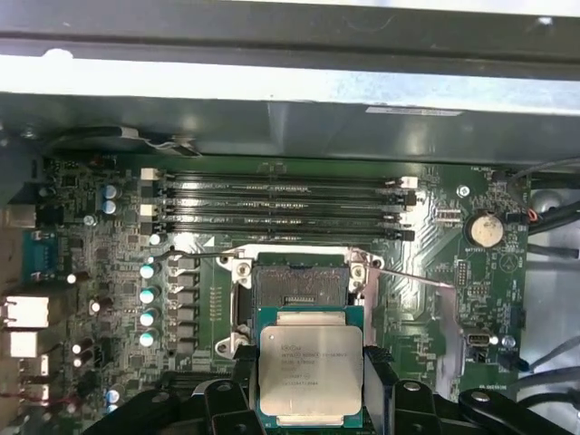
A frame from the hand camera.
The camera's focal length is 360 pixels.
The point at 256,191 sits 8.6 in from the camera.
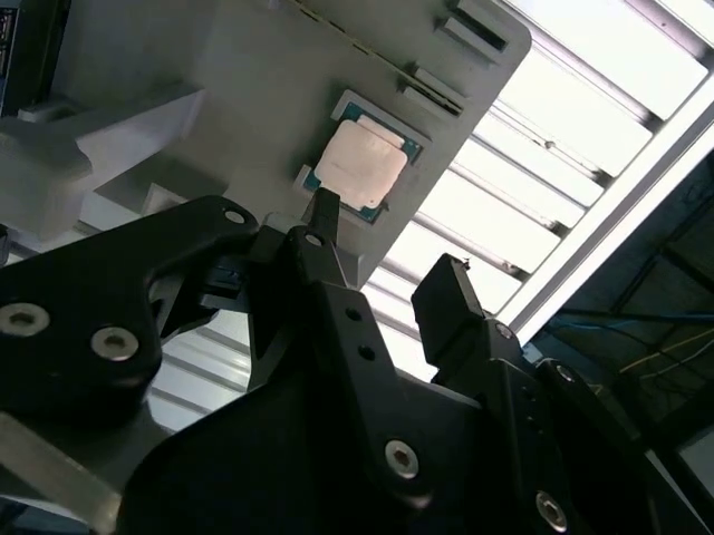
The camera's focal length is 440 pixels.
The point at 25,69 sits 9.1 in from the camera.
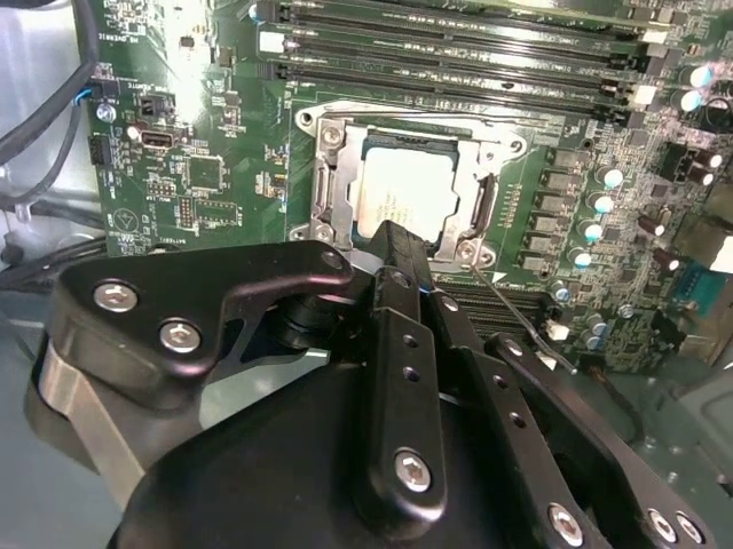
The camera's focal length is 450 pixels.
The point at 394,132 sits 7.8 in from the camera.
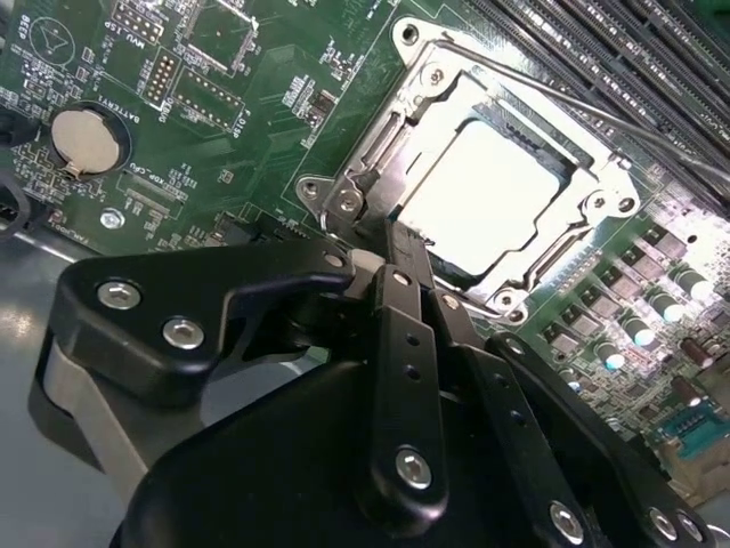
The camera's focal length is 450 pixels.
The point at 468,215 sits 5.9 in from the camera.
